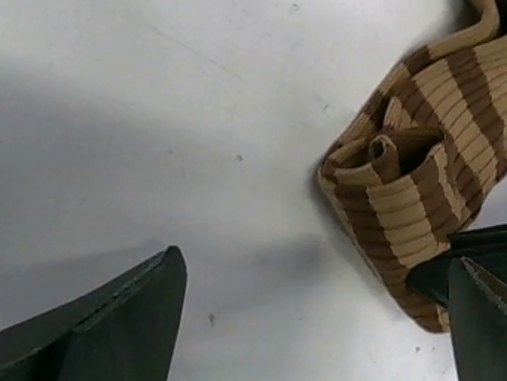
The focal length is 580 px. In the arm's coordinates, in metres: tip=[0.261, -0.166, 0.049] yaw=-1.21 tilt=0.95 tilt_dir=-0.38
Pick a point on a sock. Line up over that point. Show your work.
Sock: pixel (439, 127)
Going straight down, the gripper lands at: (228, 232)
Offset right in the picture: about 0.077 m
Offset up in the picture: about 0.029 m
Picture right, in the arm's axes = (cos(yaw), sin(yaw)) = (cos(-1.21), sin(-1.21)) = (0.353, -0.936)
Picture up, in the arm's axes = (-sin(yaw), cos(yaw)) = (0.936, 0.353)
Move = offset right * picture right + offset up * picture up = 0.077 * (0.353, -0.936) + 0.029 * (0.936, 0.353) = (0.054, -0.062) m
New position = tip + move = (0.261, -0.166) + (0.054, -0.062) = (0.315, -0.228) m
Length of the move = sqrt(0.054^2 + (-0.062)^2) = 0.082 m
Already lined up (within 0.02 m)? 0.082 >= 0.02, so no
